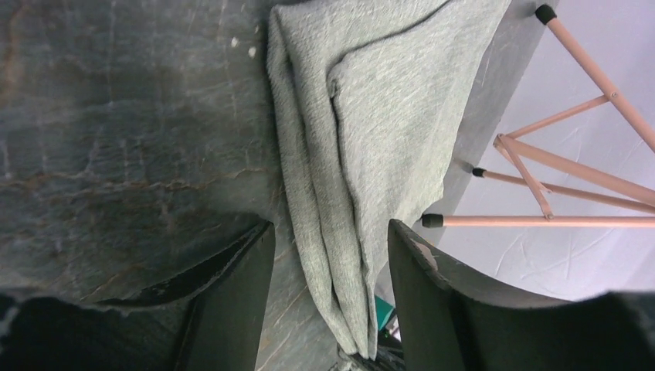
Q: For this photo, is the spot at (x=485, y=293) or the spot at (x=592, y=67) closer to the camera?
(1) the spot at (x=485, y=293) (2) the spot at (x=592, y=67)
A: 1
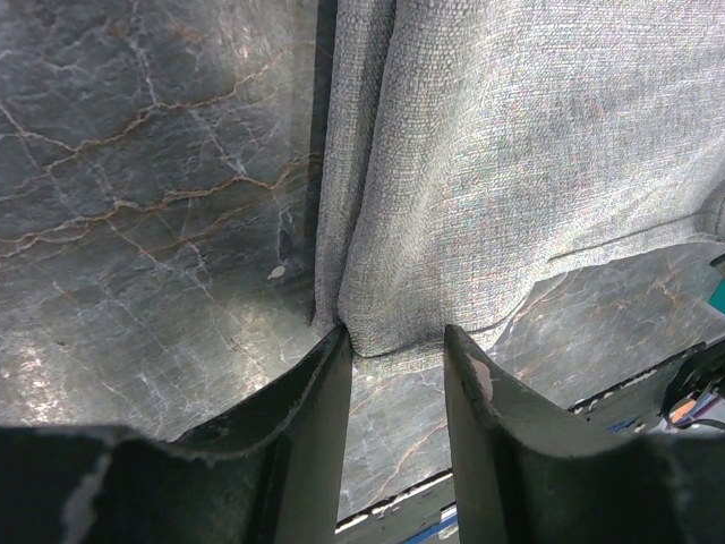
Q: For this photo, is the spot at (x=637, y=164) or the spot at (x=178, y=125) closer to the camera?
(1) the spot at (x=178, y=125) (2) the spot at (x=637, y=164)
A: 1
